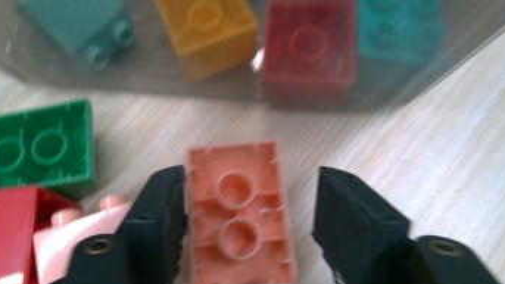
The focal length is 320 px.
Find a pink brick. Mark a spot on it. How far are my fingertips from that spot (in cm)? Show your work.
Where the fingertips would meet: at (250, 197), depth ≈ 11.4 cm
Pink brick: at (240, 217), depth ≈ 9.3 cm
Forward = object depth − fingertip depth = 9.3 − 11.4 = -2.1 cm
Right of the fingertips ≈ -0.5 cm
Down from the fingertips ≈ 0.4 cm
Distance = √(forward² + right² + down²) = √((-2.1)² + (-0.5)² + 0.4²) = 2.2 cm
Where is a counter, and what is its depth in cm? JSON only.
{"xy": [471, 147], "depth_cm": 12.8}
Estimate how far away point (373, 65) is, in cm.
10.3
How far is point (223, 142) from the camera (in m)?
0.14
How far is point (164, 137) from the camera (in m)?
0.14
